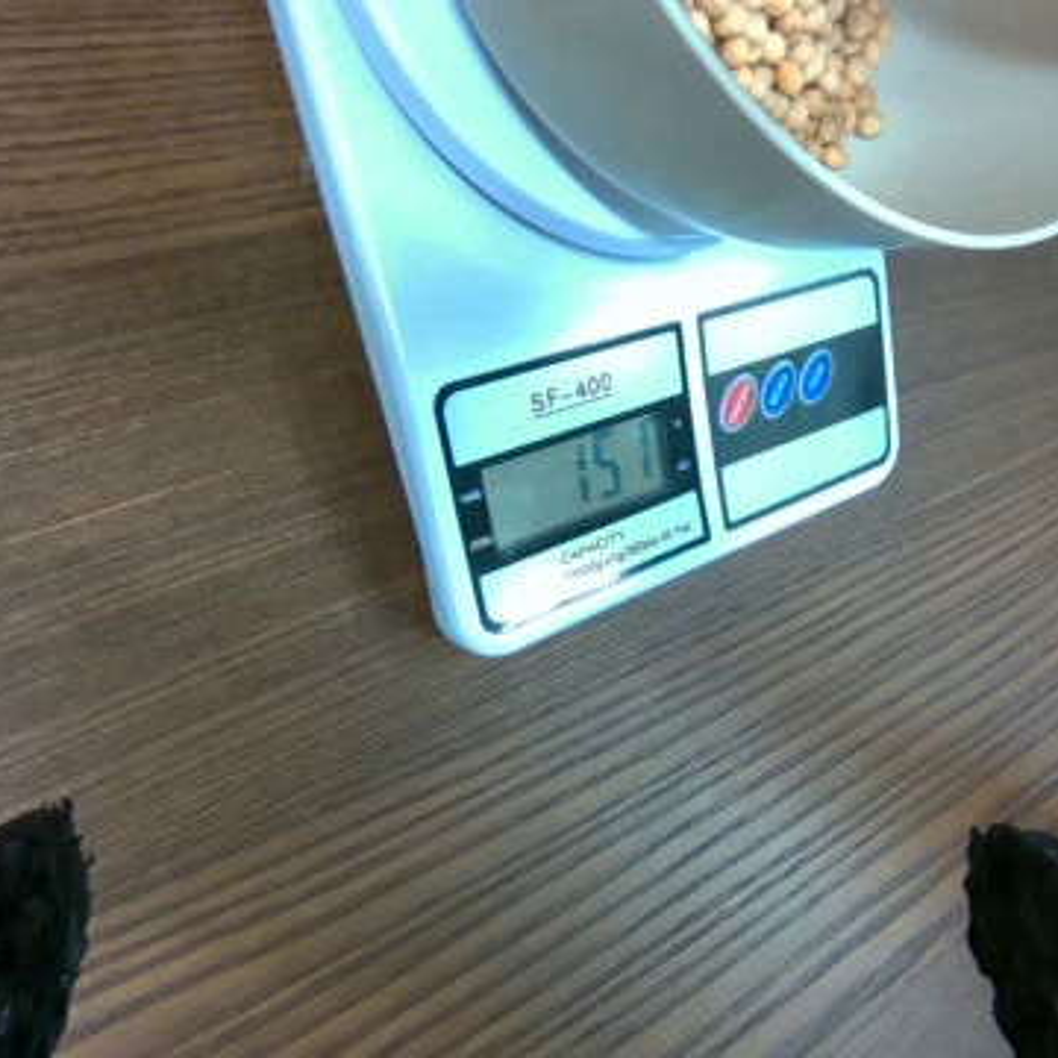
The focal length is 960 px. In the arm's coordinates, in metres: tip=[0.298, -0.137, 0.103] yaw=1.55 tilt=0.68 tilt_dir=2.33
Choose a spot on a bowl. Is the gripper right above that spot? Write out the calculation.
Bowl: pixel (1024, 83)
Going straight down, the gripper lands at: (262, 691)
Gap right in the picture ~ 0.141 m
Gap up in the picture ~ 0.131 m
Picture right, in the arm's axes = (cos(yaw), sin(yaw)) = (cos(1.55), sin(1.55)) = (0.021, 1.000)
Picture up, in the arm's axes = (-sin(yaw), cos(yaw)) = (-1.000, 0.021)
Move = gap right * picture right + gap up * picture up = 0.141 * (0.021, 1.000) + 0.131 * (-1.000, 0.021) = (-0.128, 0.144) m
New position = tip + move = (0.298, -0.137) + (-0.128, 0.144) = (0.170, 0.007) m
Length of the move = sqrt((-0.128)**2 + 0.144**2) = 0.193 m
Lined up (within 0.02 m)? 0.193 >= 0.02, so no
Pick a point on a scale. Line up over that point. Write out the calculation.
Scale: pixel (639, 365)
Going straight down, the gripper lands at: (262, 691)
Gap right in the picture ~ 0.080 m
Gap up in the picture ~ 0.072 m
Picture right, in the arm's axes = (cos(yaw), sin(yaw)) = (cos(1.55), sin(1.55)) = (0.021, 1.000)
Picture up, in the arm's axes = (-sin(yaw), cos(yaw)) = (-1.000, 0.021)
Move = gap right * picture right + gap up * picture up = 0.080 * (0.021, 1.000) + 0.072 * (-1.000, 0.021) = (-0.070, 0.082) m
New position = tip + move = (0.298, -0.137) + (-0.070, 0.082) = (0.228, -0.055) m
Length of the move = sqrt((-0.070)**2 + 0.082**2) = 0.108 m
Already lined up (within 0.02 m)? 0.108 >= 0.02, so no
